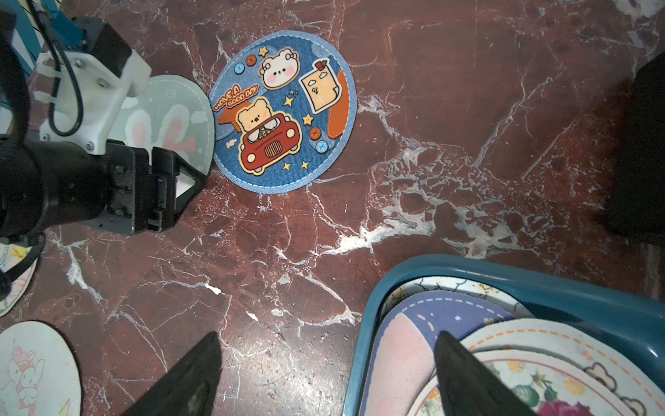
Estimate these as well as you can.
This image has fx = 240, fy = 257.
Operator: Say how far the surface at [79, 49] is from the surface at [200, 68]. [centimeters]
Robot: 14.1 centimeters
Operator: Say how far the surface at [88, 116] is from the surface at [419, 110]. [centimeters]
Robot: 29.2 centimeters
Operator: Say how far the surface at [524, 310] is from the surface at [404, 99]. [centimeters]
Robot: 21.0 centimeters
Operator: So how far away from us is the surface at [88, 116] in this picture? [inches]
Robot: 7.3 inches
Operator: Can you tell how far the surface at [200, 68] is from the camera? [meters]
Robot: 0.302 meters
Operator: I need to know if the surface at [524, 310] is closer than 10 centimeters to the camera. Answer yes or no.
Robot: No
